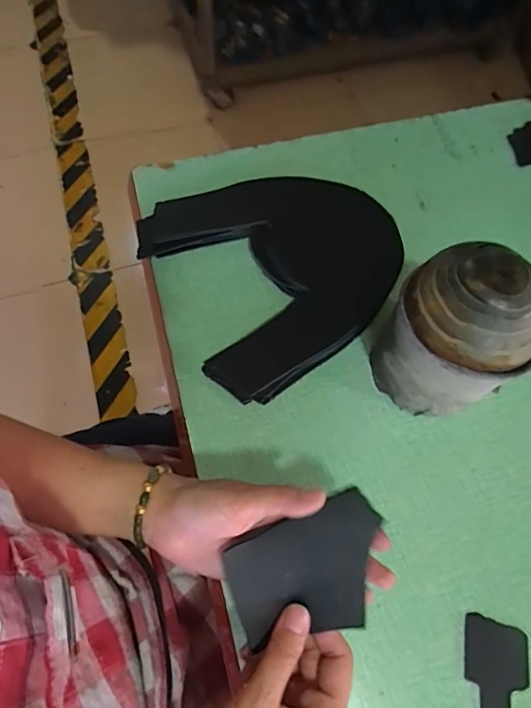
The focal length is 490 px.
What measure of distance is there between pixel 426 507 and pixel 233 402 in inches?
7.45

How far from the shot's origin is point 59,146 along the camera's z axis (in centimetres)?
148.1

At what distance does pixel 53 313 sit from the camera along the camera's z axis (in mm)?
1269

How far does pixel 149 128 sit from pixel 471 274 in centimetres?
145.2

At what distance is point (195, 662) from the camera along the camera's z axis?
42.3cm

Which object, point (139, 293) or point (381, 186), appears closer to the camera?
point (381, 186)

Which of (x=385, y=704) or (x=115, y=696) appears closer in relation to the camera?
(x=115, y=696)

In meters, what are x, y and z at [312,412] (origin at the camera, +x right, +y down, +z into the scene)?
(0.043, 0.053, 0.454)

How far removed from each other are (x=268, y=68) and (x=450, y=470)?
1.48 m

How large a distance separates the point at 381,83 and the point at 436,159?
4.076 ft

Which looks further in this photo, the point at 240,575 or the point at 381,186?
the point at 381,186

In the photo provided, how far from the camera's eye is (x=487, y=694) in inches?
15.06

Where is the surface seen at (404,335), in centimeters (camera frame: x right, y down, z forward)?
(10.5, -1.5, 37.2)

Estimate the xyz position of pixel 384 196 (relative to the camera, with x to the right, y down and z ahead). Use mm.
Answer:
(136, -182, 552)

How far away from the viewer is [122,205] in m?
1.38

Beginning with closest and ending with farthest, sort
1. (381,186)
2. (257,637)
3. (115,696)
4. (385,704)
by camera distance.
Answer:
1. (115,696)
2. (257,637)
3. (385,704)
4. (381,186)

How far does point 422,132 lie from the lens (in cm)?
58.7

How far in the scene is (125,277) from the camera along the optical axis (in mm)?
1329

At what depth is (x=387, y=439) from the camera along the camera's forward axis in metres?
0.45

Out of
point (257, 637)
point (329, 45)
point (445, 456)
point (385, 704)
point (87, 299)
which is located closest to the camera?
point (257, 637)

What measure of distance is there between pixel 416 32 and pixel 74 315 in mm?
1339

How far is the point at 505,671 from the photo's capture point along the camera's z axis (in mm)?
388

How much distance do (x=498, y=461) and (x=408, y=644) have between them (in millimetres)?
170
